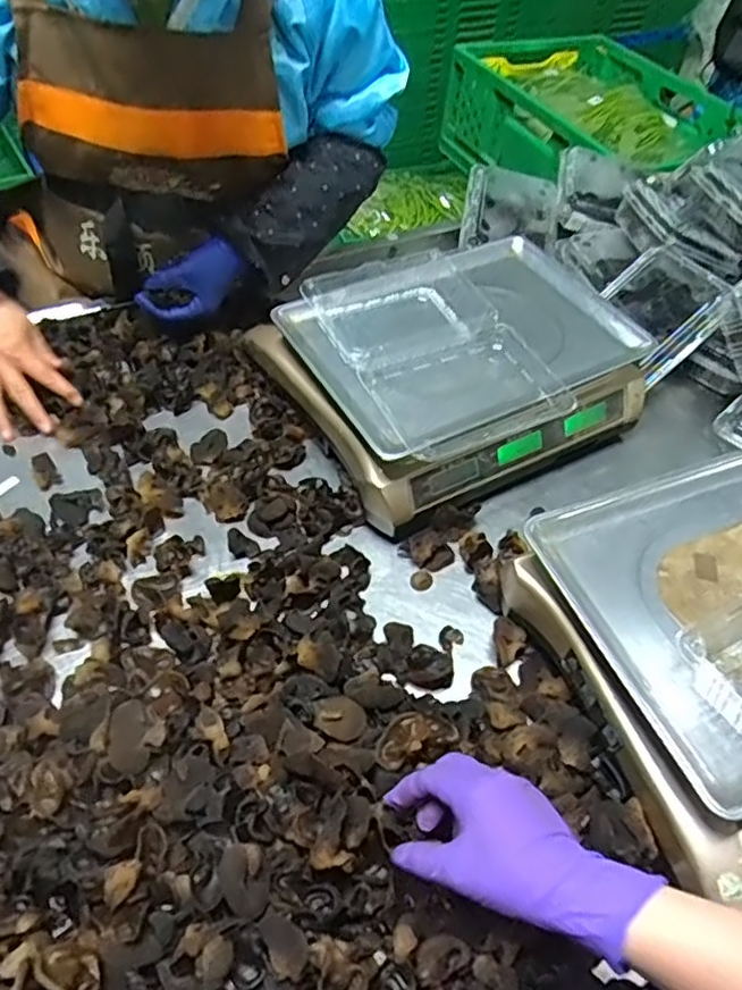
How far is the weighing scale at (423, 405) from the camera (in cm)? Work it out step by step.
Edge pixels: (340, 462), (638, 325)
Physical size ≈ 36.7 cm
Size in pixels = √((638 - 340)² + (462 - 325)²) = 328 px
Focal length ≈ 710 px
Distance = focal length · physical size / size in pixels = 710 · 36.7 / 328 = 79.4 cm
